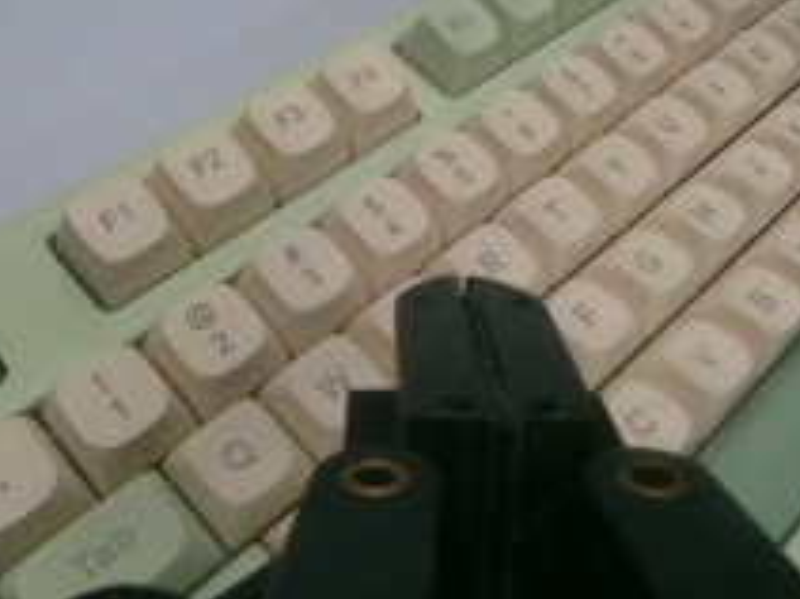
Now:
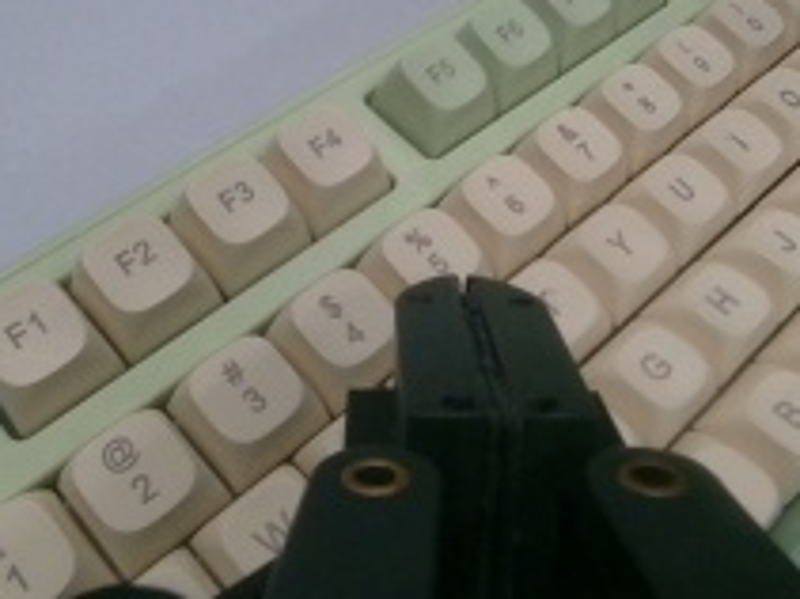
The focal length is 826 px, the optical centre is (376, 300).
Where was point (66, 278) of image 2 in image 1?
[148, 178]
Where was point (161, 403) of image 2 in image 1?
[232, 280]
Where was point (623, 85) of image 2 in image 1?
[617, 38]
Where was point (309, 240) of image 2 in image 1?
[349, 160]
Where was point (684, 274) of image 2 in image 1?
[674, 192]
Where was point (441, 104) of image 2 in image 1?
[461, 48]
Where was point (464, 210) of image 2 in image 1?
[484, 134]
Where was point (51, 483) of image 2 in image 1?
[139, 343]
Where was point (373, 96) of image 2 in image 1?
[400, 46]
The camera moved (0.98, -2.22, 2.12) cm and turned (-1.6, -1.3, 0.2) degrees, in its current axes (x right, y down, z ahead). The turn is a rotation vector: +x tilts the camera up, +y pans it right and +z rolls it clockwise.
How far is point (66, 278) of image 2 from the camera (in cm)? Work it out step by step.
Match in image 1: (148, 178)
Lens distortion: small
With the camera's turn undone = (148, 178) rotated by (1.6, 1.3, -0.2) degrees = (167, 156)
Shift in y = 156 − 278 = -122 px
Pixels from centre = 156 − 300 = -144 px
Depth = (focal length × move down − pixels from centre × move ahead) / shift = (826 × (-2.22) − (-144) × 2.12) / (-122) = (-1833.72 − (-305.28)) / (-122) = -1528.44 / (-122) = 12.5 cm
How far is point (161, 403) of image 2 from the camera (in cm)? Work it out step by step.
Match in image 1: (232, 280)
Lens distortion: small
With the camera's turn undone = (232, 280) rotated by (1.6, 1.3, -0.2) degrees = (251, 257)
Shift in y = 257 − 403 = -146 px
Pixels from centre = 257 − 300 = -43 px
Depth = (focal length × move down − pixels from centre × move ahead) / shift = (826 × (-2.22) − (-43) × 2.12) / (-146) = (-1833.72 − (-91.16)) / (-146) = -1742.56 / (-146) = 11.9 cm
